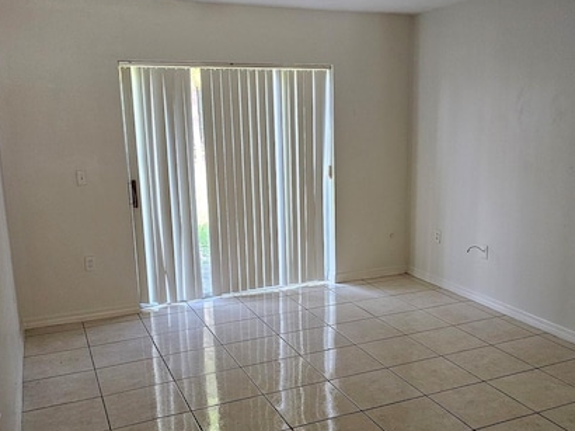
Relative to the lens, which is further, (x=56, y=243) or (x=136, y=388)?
(x=56, y=243)

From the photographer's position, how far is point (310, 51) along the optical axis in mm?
4631

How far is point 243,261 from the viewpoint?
4739 millimetres

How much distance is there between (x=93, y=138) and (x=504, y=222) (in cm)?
306

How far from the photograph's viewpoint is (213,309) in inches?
175

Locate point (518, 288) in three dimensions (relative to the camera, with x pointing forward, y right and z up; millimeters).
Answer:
(4010, 1690, -534)

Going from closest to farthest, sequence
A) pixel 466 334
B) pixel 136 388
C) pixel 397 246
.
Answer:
pixel 136 388 → pixel 466 334 → pixel 397 246

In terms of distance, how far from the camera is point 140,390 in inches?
123

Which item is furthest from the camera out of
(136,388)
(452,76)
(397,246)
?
(397,246)

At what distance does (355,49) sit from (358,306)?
7.09ft

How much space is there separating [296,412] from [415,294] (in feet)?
7.09

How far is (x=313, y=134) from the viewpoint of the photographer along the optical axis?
4796 mm

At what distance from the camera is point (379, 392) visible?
3.00 meters

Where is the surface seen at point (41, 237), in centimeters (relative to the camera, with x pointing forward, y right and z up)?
(409, -175, -16)

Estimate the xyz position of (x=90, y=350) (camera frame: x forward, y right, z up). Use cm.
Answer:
(372, -128, -88)

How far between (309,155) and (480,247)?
1.60 metres

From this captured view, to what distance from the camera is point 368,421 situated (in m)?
2.71

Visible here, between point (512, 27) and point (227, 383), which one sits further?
point (512, 27)

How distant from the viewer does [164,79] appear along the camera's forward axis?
4.27 m

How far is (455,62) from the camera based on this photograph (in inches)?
175

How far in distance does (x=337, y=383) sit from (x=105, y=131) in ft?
8.04

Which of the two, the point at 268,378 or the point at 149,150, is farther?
the point at 149,150

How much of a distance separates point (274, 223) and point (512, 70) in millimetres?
2204
